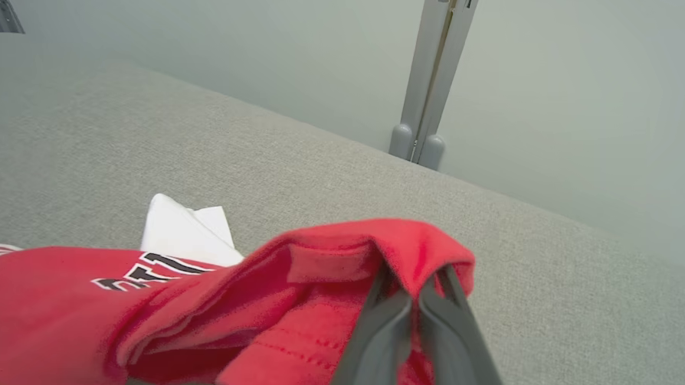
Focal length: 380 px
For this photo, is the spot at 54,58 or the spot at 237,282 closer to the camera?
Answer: spot at 237,282
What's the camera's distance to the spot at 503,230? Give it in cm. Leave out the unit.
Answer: 38
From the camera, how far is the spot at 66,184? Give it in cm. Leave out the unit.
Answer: 37
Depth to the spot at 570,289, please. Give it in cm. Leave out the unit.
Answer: 33
